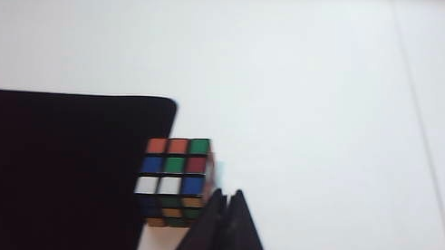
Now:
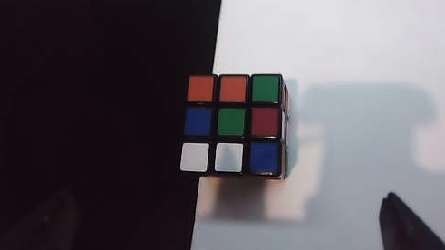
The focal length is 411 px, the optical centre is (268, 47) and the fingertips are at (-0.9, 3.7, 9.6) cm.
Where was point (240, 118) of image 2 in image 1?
[180, 163]
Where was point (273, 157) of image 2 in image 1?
[199, 185]
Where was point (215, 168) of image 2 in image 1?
[160, 191]
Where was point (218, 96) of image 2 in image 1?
[167, 150]
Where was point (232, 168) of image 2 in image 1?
[171, 191]
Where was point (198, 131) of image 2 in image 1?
[151, 170]
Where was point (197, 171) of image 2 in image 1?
[147, 193]
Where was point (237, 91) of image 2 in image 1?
[180, 147]
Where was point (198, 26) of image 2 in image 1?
[157, 126]
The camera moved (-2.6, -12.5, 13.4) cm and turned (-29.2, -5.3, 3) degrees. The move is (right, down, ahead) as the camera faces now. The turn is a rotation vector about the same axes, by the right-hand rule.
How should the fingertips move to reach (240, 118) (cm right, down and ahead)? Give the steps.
Match in image 1: (180, 163)
Lens distortion: small
Without the rotation = (180, 163) rotated by (29.2, 5.3, -3) degrees = (221, -48)
Shift in y = -48 - 118 = -166 px
Pixels from centre = -48 - 47 = -95 px
Depth = (focal length · move down - pixels from centre · move ahead) / shift = (411 · (-12.5) - (-95) · 13.4) / (-166) = (-5137.5 - (-1273)) / (-166) = -3864.5 / (-166) = 23.3 cm
Right of the camera = (x - centre x) · depth / focal length = (240 - 268) · 23.3 / 411 = -1.6 cm
Down from the camera = (y - centre y) · depth / focal length = (118 - 47) · 23.3 / 411 = 4.0 cm
From the fingertips = (right, down, depth) - fingertips = (-1.6, 4.0, 23.3) - (-0.9, 3.7, 9.6) = (-0.7, 0.3, 13.7) cm
Between the fingers? no
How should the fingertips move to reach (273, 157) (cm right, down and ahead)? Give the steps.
Match in image 1: (199, 185)
Lens distortion: small
Without the rotation = (199, 185) rotated by (29.2, 5.3, -3) degrees = (242, -28)
Shift in y = -28 - 157 = -185 px
Pixels from centre = -28 - 47 = -75 px
Depth = (focal length · move down - pixels from centre · move ahead) / shift = (411 · (-12.5) - (-75) · 13.4) / (-185) = (-5137.5 - (-1005)) / (-185) = -4132.5 / (-185) = 22.3 cm
Right of the camera = (x - centre x) · depth / focal length = (273 - 268) · 22.3 / 411 = 0.3 cm
Down from the camera = (y - centre y) · depth / focal length = (157 - 47) · 22.3 / 411 = 6.0 cm
From the fingertips = (right, down, depth) - fingertips = (0.3, 6.0, 22.3) - (-0.9, 3.7, 9.6) = (1.2, 2.3, 12.7) cm
Between the fingers? no
